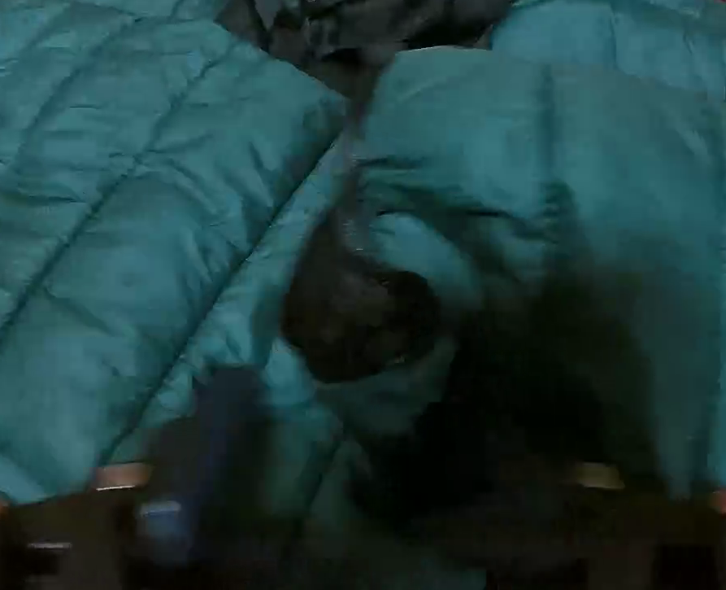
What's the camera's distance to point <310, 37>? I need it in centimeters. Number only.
17.9

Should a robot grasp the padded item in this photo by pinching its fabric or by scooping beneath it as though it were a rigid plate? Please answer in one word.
Pinching

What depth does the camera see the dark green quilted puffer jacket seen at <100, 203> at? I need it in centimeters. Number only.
13.5

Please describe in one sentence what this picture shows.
The picture is a dim, blurry close-up of a teal quilted, padded garment with dark material showing at the top and near the centre, and the dark shapes of a gripper along the bottom edge.

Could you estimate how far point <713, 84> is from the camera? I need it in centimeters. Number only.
15.3

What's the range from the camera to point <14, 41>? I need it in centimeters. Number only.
16.3

